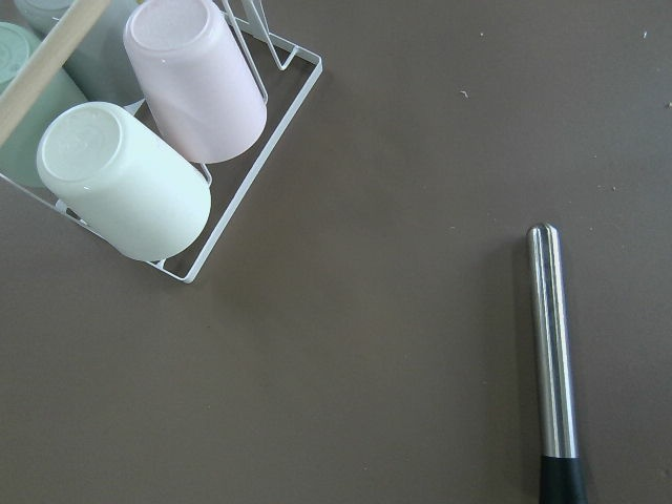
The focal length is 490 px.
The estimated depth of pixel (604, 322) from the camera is 38 centimeters.
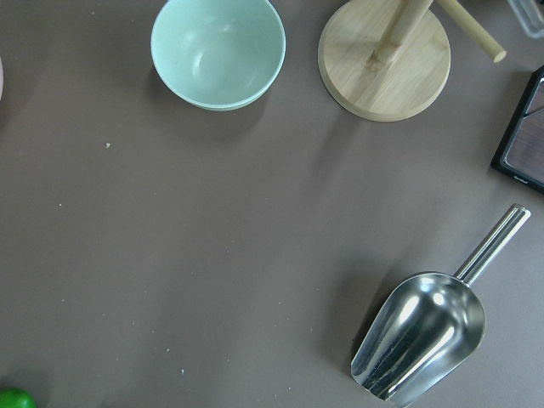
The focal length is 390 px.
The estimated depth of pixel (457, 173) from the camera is 44 centimeters.
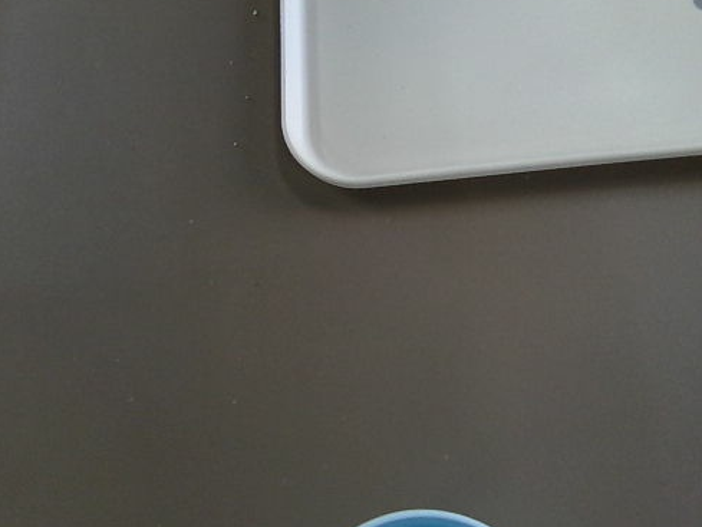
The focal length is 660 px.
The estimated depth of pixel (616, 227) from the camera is 27 centimeters.
